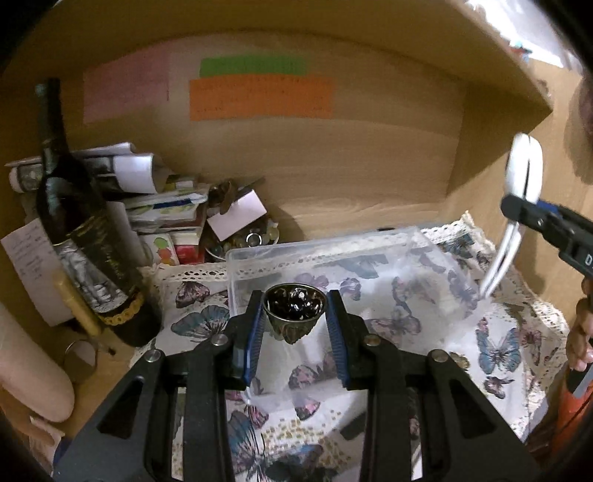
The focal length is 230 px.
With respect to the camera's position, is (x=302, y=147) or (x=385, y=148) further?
(x=385, y=148)

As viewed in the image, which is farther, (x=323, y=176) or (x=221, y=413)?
(x=323, y=176)

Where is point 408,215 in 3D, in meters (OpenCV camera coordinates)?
(0.249, -0.053, 0.461)

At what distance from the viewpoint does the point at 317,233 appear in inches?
16.64

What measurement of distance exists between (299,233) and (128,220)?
0.286m

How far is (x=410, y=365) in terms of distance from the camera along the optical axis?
0.062 meters

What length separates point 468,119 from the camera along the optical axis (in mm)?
330

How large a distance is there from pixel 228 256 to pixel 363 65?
13.17 inches

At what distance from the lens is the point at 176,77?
8.42 inches

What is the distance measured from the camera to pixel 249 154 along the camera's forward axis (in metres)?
0.311

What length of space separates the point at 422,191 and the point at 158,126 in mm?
504

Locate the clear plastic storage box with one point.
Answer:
[334,267]

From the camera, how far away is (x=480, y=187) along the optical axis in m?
0.347

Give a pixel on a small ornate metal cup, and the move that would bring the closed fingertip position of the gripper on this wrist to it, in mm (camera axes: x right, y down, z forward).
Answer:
[295, 312], offset (0, 5, -10)

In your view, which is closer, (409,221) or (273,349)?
(273,349)

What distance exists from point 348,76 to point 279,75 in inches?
4.14

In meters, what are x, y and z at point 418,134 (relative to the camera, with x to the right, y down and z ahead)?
(0.233, -0.200, 0.353)

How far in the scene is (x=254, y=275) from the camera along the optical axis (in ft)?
0.957

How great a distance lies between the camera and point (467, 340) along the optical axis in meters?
0.215
